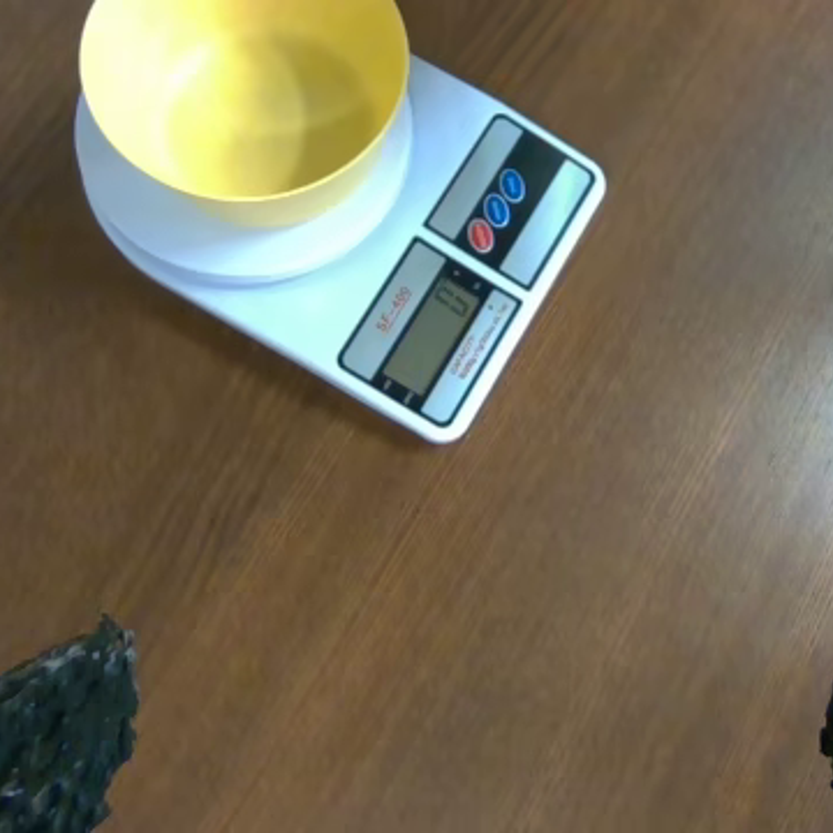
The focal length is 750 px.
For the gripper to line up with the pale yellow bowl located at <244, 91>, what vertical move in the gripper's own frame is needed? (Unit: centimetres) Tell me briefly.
The pale yellow bowl located at <244, 91> is 5.7cm up.
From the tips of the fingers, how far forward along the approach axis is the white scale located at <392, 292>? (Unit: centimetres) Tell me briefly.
I'd say 24.6cm.
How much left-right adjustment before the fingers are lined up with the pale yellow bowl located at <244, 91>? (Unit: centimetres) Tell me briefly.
From here, 10.6cm to the left.
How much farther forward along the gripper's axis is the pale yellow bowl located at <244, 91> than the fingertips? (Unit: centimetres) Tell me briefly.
Estimated 27.7cm.
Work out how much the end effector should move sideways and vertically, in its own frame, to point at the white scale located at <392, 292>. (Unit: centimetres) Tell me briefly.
You'd move 4.4cm to the left and 2.3cm down.
